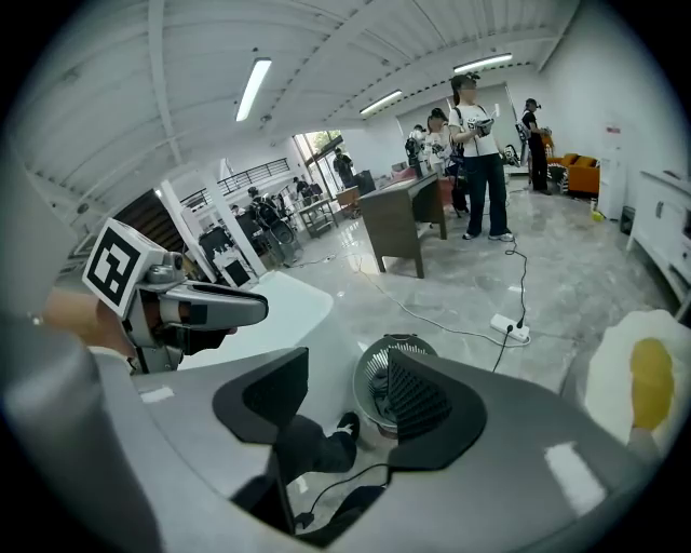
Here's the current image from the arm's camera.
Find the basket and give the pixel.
[373, 368]
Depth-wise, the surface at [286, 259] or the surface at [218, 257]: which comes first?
the surface at [218, 257]
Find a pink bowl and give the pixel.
I can't tell, because I don't see any pink bowl.
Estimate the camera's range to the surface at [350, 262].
2.04 m
